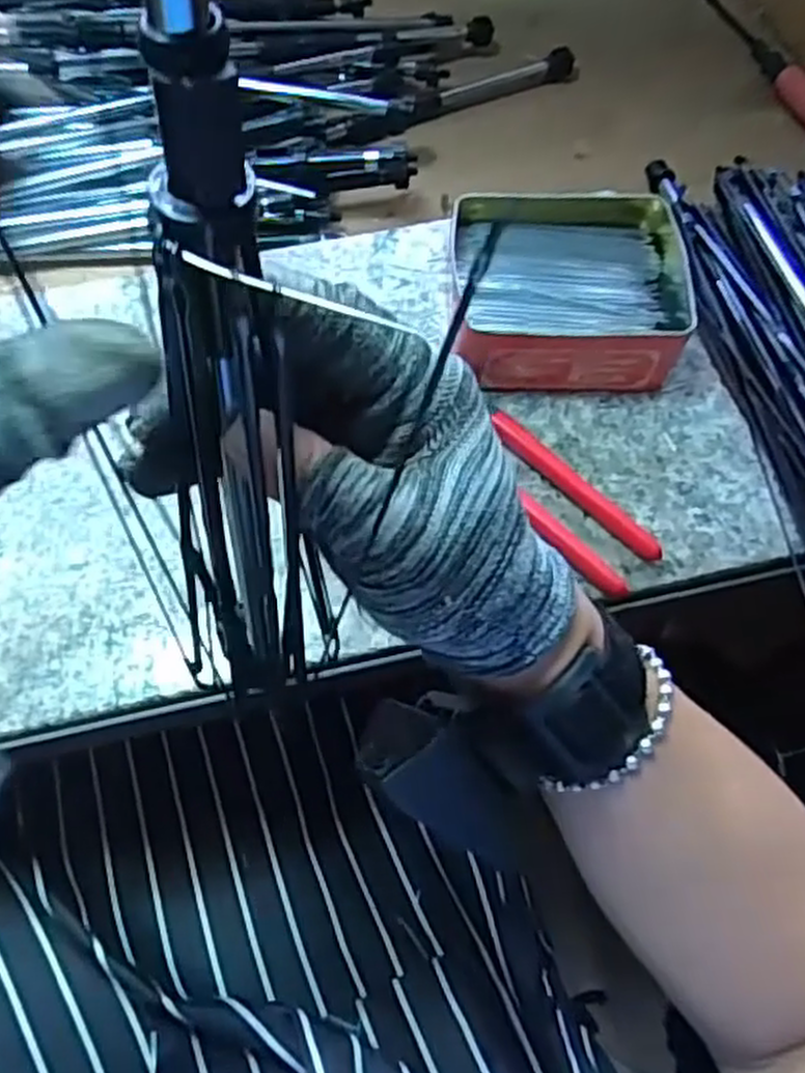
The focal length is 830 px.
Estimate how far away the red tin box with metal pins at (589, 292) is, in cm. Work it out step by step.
Opposite edges: (456, 292), (693, 292)
True span ≈ 13.2 cm
Span in the image = 693 - 456 = 237 px
Depth = focal length × true span / span in the image = 830 × 13.2 / 237 = 46.2 cm
